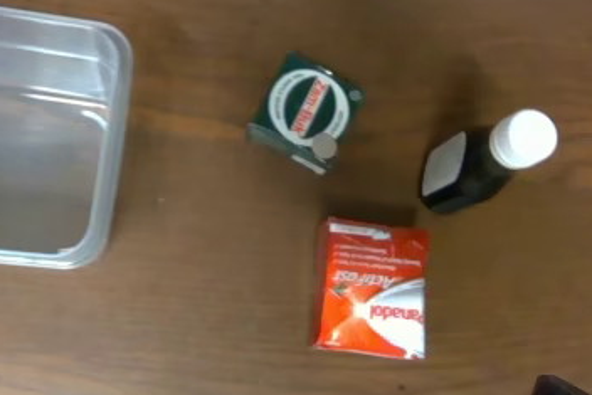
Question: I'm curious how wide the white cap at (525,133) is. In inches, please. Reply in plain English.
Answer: Best guess: 1.4 inches.

